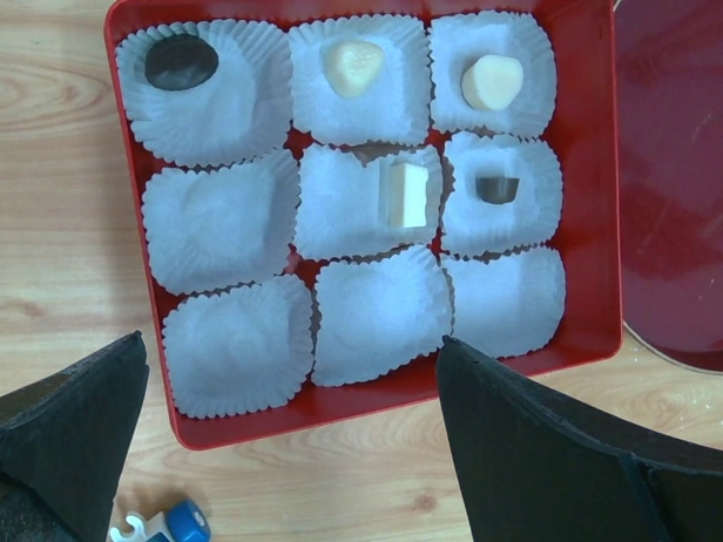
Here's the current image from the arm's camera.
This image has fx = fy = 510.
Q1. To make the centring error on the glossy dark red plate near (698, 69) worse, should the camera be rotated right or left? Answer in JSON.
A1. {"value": "left"}

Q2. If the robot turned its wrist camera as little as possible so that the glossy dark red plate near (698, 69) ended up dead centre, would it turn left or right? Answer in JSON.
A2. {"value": "right"}

